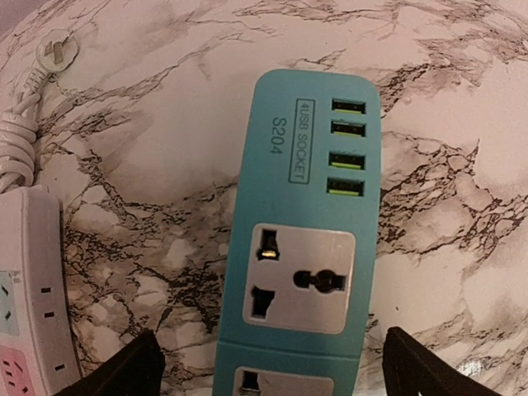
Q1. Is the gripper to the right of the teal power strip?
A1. no

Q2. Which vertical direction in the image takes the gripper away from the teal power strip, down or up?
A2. down

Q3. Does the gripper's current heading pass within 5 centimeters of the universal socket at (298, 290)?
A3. yes

